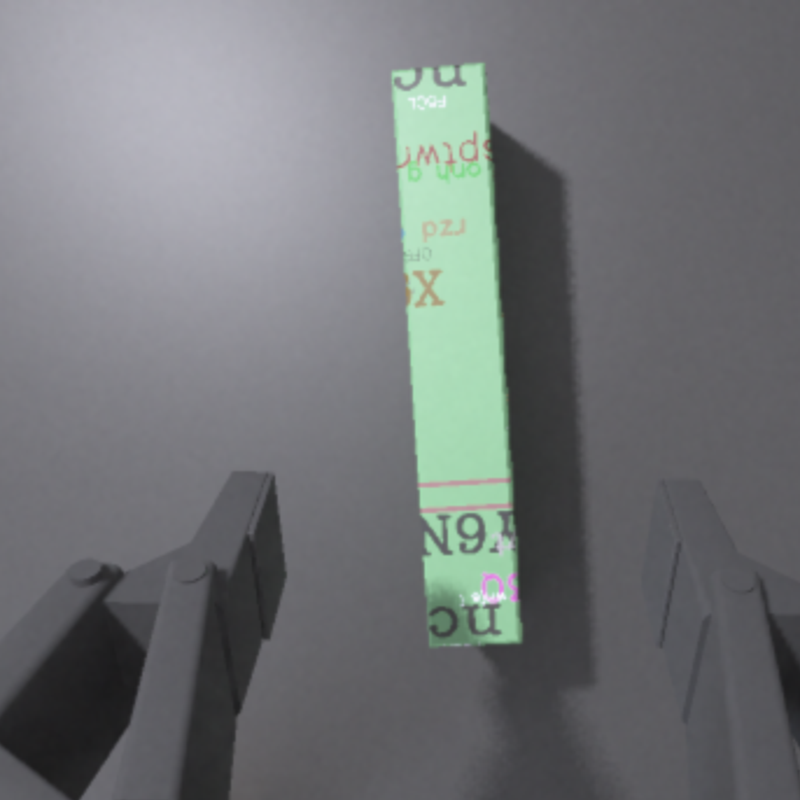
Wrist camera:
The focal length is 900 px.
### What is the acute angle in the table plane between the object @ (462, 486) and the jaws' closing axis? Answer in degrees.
About 85 deg

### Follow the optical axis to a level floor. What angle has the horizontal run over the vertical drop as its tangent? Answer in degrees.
About 7 deg

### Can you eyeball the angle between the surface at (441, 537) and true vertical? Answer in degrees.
About 90 deg

